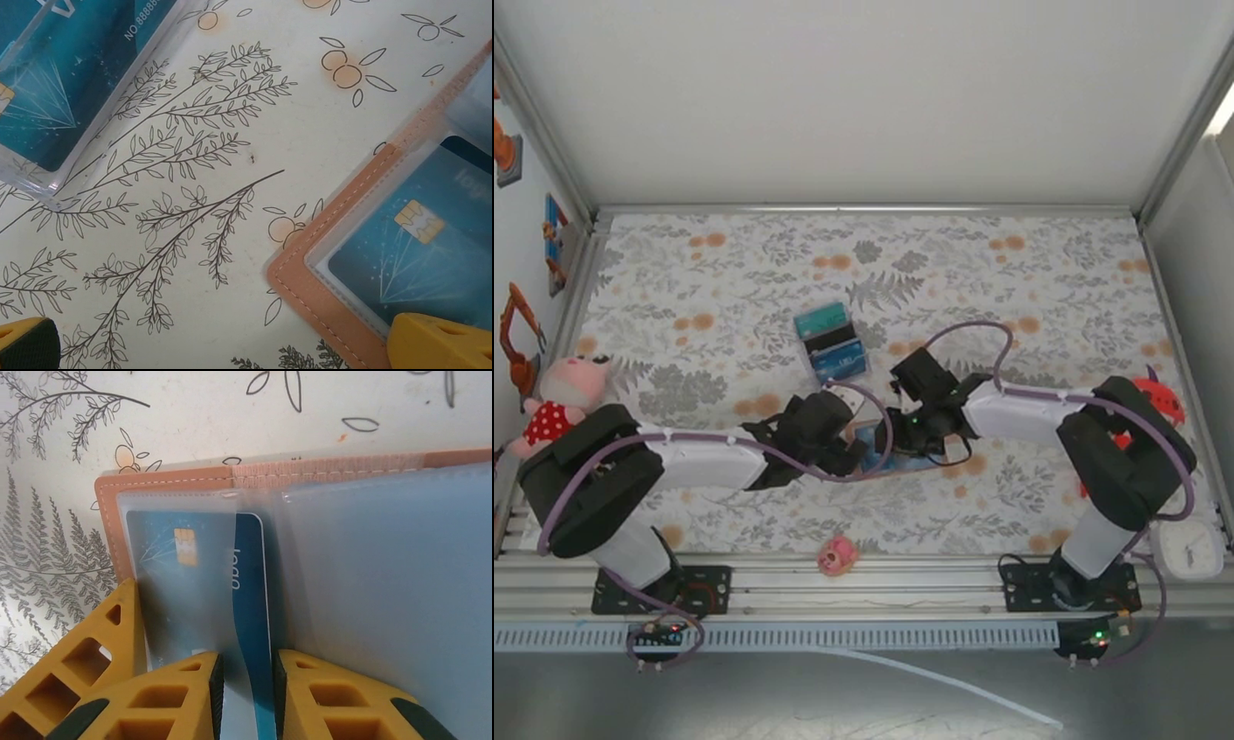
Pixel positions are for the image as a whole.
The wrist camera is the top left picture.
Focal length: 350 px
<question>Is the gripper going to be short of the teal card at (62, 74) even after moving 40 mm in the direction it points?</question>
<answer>yes</answer>
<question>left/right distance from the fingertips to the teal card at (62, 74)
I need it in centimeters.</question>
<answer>left: 5.4 cm</answer>
